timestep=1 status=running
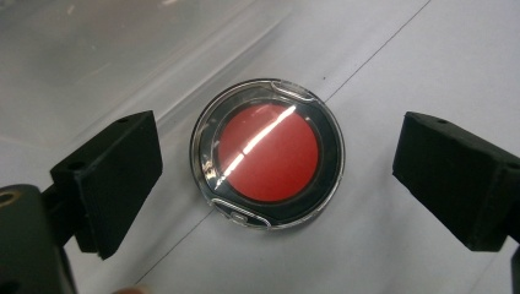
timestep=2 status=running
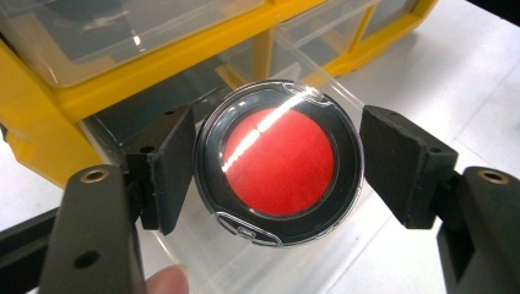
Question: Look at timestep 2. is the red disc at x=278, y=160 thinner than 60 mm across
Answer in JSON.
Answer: {"answer": true}

